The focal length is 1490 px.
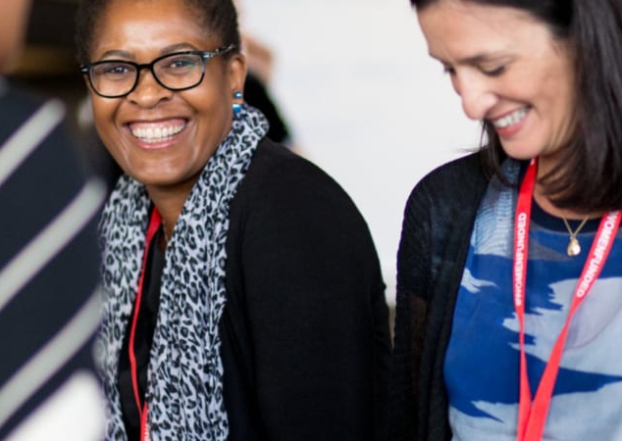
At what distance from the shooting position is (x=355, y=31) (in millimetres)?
5957

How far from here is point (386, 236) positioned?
5848 mm

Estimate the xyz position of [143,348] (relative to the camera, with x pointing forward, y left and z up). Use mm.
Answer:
(2443, 275, -211)

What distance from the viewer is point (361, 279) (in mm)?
2324

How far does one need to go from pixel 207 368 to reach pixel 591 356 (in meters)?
0.70

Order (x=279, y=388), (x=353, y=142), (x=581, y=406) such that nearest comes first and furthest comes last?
(x=581, y=406) → (x=279, y=388) → (x=353, y=142)

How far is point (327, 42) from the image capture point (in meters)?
5.93

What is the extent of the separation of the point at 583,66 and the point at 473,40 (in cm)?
14

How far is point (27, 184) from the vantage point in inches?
42.3

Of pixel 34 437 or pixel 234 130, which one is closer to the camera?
pixel 34 437

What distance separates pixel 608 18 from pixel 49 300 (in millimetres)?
978

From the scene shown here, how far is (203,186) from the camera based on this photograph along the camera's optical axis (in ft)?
7.93

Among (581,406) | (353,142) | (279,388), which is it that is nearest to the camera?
(581,406)

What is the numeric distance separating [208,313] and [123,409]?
0.78 feet

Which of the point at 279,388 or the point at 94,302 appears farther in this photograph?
the point at 279,388

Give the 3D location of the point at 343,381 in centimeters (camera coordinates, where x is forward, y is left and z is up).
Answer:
(224, -5, -24)

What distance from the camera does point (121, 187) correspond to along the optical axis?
266 centimetres

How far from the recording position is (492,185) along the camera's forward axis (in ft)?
6.68

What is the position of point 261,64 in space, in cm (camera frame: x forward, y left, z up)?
(413, 14, 43)

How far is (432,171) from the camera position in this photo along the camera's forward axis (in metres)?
2.14

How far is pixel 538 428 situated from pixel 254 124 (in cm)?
91

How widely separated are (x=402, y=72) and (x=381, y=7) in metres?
0.28

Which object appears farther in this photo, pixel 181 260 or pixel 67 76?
pixel 67 76
